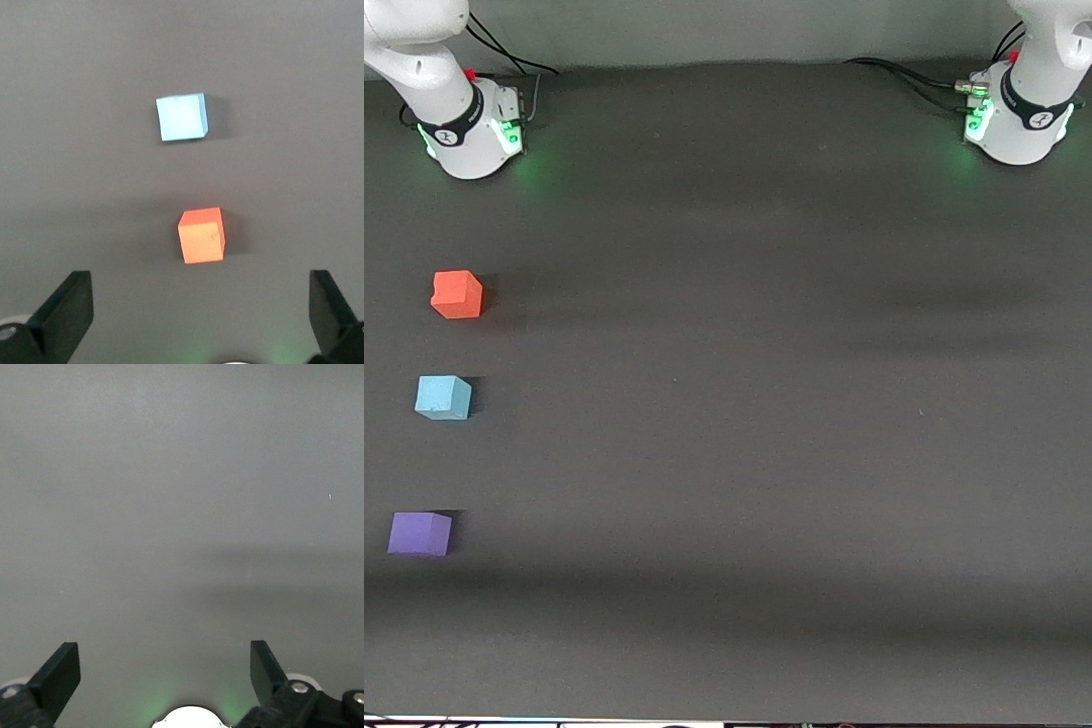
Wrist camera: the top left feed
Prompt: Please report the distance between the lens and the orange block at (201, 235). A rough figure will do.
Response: 22 in

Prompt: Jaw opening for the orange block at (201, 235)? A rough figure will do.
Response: 3 in

